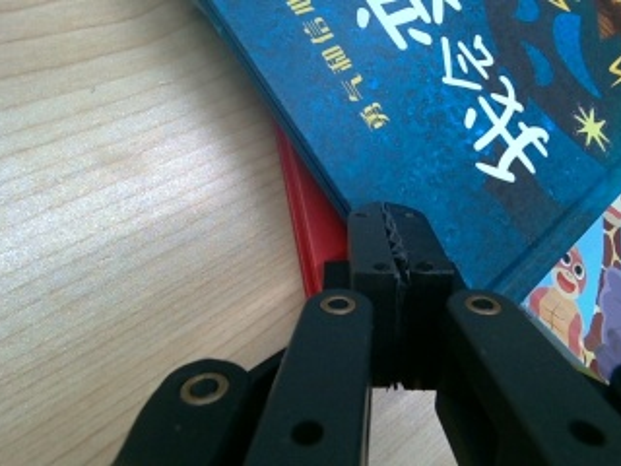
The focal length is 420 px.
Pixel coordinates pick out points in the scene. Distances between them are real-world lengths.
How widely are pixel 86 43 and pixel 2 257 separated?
0.207ft

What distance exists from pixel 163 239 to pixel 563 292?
0.429ft

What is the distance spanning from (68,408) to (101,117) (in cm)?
7.6

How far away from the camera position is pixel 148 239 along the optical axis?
118 millimetres

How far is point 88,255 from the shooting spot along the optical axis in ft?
0.369

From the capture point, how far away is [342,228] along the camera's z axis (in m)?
0.124

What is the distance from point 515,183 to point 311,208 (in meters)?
0.064

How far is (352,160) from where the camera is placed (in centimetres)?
10.8

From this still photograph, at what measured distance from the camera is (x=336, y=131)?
0.113m

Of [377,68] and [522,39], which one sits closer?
[377,68]

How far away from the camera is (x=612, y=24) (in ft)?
0.542

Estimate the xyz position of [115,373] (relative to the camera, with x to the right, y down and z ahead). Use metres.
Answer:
(-0.049, 0.035, 0.109)

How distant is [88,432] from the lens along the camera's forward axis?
10.4cm

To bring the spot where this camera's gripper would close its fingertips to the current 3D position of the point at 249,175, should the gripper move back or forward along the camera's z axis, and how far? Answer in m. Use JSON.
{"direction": "forward", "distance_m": 0.020}

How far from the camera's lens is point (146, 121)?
0.409 ft

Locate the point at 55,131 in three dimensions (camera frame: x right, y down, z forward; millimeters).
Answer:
(-67, -27, 116)

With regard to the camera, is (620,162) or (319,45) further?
(620,162)

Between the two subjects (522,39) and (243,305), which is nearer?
(243,305)

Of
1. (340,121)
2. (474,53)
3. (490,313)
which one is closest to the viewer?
(490,313)

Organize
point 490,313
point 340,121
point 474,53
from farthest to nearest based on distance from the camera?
point 474,53, point 340,121, point 490,313

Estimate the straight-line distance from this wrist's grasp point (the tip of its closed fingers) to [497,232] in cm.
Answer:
3.6

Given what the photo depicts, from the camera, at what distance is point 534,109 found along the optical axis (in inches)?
5.67

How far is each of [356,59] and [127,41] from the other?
0.068 m

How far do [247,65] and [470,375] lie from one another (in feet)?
0.341

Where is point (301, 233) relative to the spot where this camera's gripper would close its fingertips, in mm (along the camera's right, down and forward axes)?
(-21, -2, 15)

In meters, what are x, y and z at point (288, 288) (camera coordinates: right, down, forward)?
(-0.006, 0.017, 0.127)

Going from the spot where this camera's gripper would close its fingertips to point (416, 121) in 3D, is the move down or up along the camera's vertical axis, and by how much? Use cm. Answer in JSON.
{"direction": "up", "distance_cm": 3.4}
